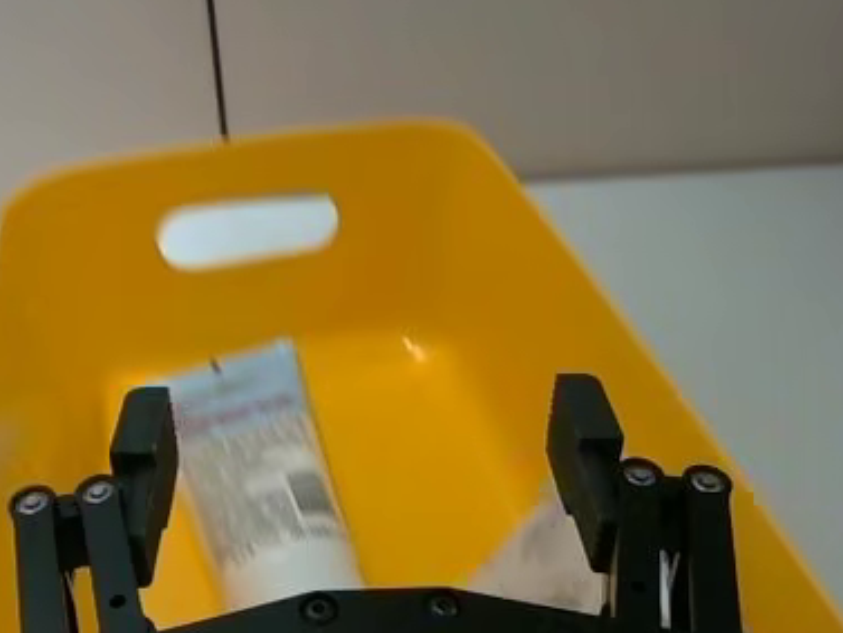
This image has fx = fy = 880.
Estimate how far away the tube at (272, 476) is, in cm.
33.7
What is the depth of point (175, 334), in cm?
39.7
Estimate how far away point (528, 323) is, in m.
0.338
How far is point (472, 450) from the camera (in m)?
0.375
